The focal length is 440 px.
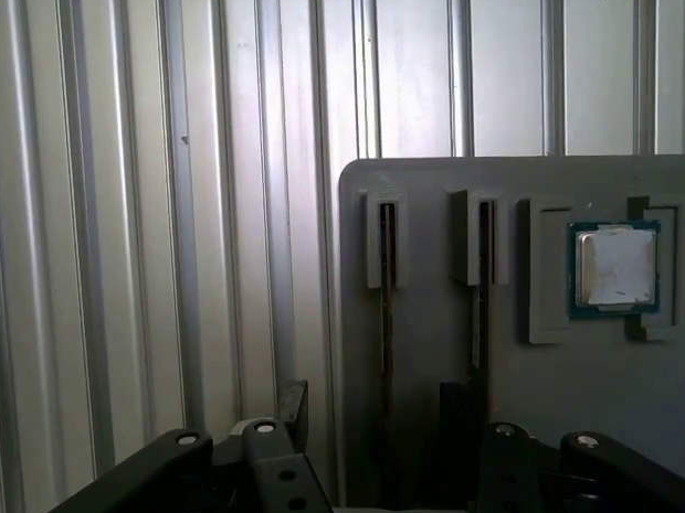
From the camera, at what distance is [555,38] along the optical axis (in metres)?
0.181

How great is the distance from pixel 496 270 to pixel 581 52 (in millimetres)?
103

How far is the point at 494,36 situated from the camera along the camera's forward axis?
0.592 ft

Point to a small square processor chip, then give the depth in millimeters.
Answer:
[615,268], 169 millimeters

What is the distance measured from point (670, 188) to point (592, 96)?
5.0 cm

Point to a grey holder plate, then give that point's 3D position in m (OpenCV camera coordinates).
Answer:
[431,210], at (0.036, -0.019, 0.176)

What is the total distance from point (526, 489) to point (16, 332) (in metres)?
0.202

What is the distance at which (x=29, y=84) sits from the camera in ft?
0.587

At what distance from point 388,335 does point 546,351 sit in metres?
0.068

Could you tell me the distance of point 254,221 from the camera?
0.602 ft

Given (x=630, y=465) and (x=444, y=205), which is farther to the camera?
(x=444, y=205)

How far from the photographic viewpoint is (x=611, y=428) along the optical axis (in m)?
0.184

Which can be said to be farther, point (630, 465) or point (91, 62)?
point (91, 62)

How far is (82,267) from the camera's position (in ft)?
0.601

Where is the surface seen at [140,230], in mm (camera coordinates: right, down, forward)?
(-85, -11, 183)

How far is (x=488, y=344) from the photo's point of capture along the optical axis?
0.560ft

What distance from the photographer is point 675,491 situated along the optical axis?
82mm

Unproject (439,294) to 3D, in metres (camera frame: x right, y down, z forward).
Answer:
(0.039, 0.015, 0.178)
